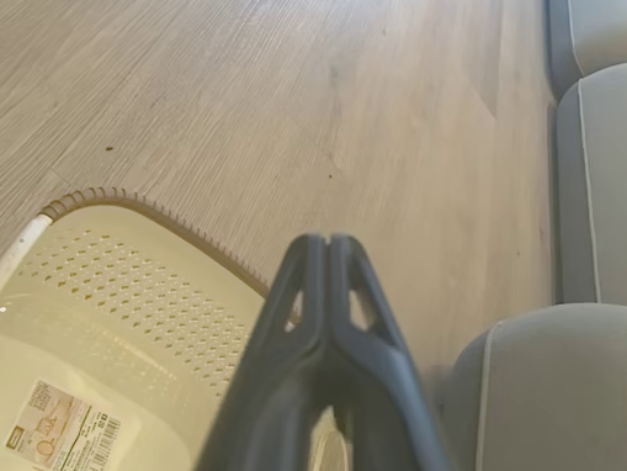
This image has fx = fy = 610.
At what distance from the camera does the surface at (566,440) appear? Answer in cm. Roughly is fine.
66cm
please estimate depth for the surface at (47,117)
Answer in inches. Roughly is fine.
22in
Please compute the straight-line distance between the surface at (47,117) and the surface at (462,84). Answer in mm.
1021mm
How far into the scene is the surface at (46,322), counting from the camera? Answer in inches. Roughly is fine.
19in
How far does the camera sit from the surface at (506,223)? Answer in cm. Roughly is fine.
129cm
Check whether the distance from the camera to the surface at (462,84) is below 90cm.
no
